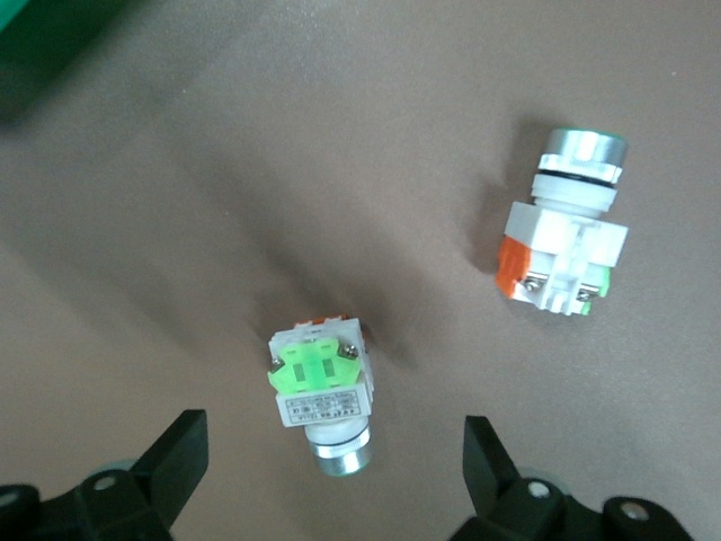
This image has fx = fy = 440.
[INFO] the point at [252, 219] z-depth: 18.4 centimetres
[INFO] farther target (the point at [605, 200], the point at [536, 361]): the point at [536, 361]
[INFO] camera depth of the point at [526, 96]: 16.7 centimetres
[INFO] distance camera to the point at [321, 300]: 19.1 centimetres
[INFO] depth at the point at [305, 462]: 21.1 centimetres
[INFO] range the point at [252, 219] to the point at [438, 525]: 17.2 centimetres
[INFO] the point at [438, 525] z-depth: 21.5 centimetres
